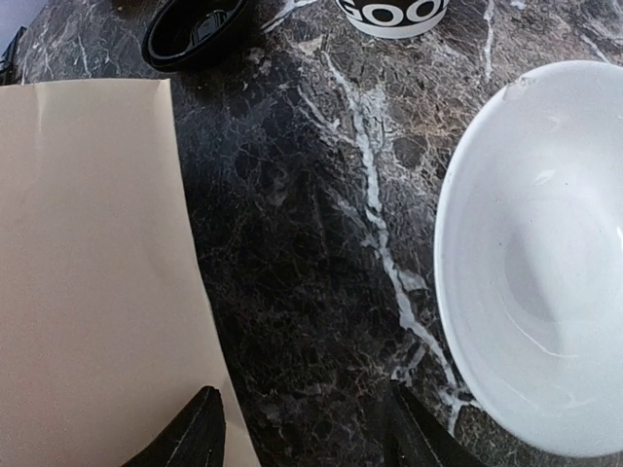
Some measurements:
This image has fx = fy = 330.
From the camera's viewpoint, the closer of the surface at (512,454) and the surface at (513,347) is the surface at (513,347).
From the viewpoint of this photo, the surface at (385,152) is 149 millimeters away.
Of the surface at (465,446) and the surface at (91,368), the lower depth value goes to the surface at (91,368).
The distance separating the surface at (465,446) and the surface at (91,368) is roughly 156 millimeters.
